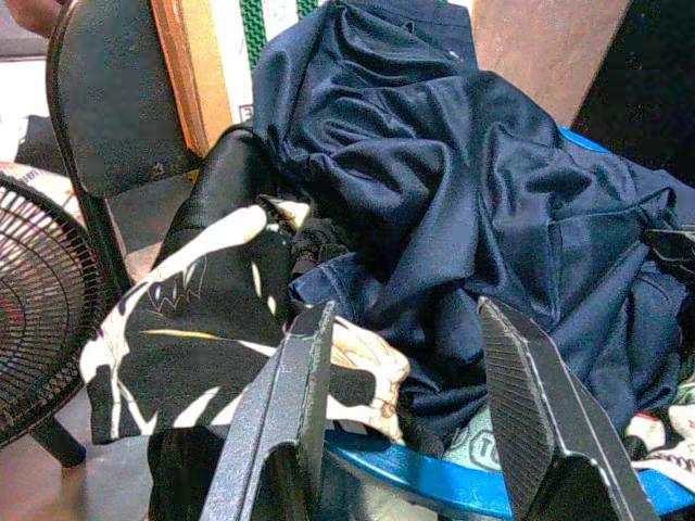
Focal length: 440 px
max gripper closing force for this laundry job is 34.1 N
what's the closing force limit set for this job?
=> 34.1 N
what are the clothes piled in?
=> a blue-rimmed basket or tub
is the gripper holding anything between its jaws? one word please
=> nothing
So is the surface at (260, 255) further from the camera than 5 inches, would you say?
=> yes
Which is nearer to the camera, would you say: the blue basket at (436, 479) or the surface at (192, 392)?
=> The closer one is the surface at (192, 392).
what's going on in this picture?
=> a gripper's two dark jaws are reaching toward a pile of clothes, mostly dark navy and black, in a blue-rimmed container, with a fan and a chair off to the left.
